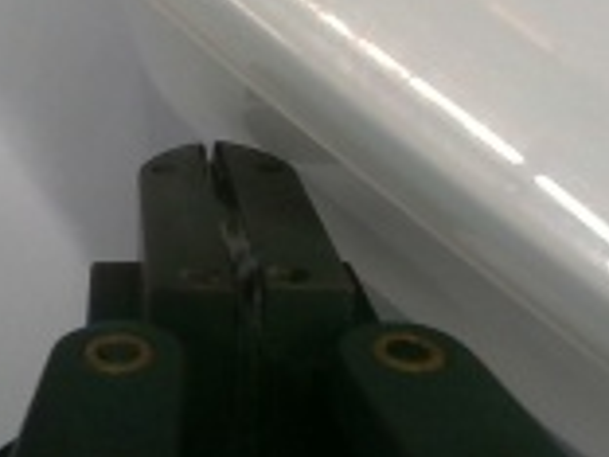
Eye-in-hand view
[INFO] the spot at pixel [48, 173] distance from lens (mm): 122
[INFO] the spot at pixel [279, 341] z-depth (mm): 80
[INFO] distance camera to the spot at pixel [220, 431] (mm): 81
[INFO] farther from camera (the spot at pixel [83, 333] vs the spot at pixel [80, 83]): spot at pixel [80, 83]
[INFO] range the spot at pixel [220, 431] to the spot at pixel [83, 333] (mm): 17
[INFO] range to the spot at pixel [76, 408] (mm): 64
[INFO] the spot at pixel [40, 451] z-depth (mm): 59
[INFO] point-to-point distance the spot at pixel [48, 173]–the spot at pixel [279, 341] (mm): 57
